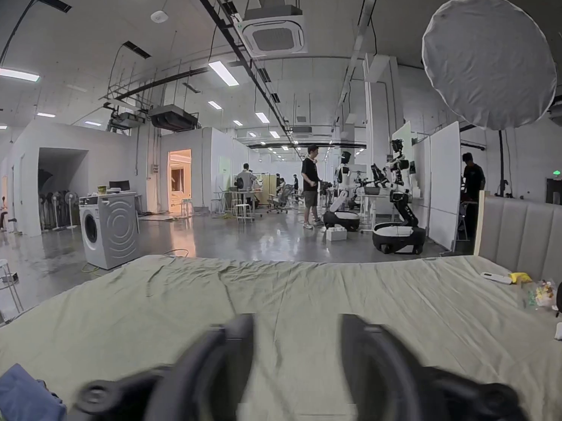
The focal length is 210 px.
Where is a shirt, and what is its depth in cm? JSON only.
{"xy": [308, 167], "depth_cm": 410.5}
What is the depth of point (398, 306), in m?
0.59
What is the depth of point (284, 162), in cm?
733.8
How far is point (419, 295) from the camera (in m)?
0.65
